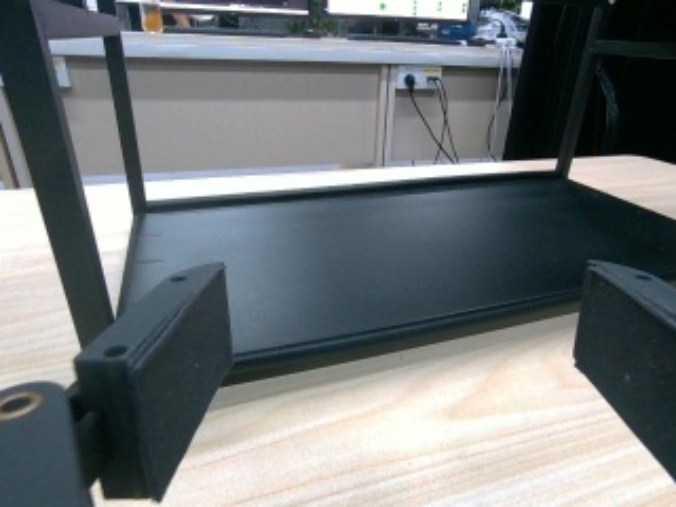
- From the camera's point of view, is the thin black upright post at (49, 159) more than 70 millimeters away? Return a boolean.
- True
- Estimate depth: the spot at (62, 161). Use a full sentence.
- The camera sees the spot at (62, 161) at a depth of 157 millimeters.
- What is the depth value of the spot at (339, 305)? Tell me briefly.
- The depth of the spot at (339, 305) is 232 millimeters.
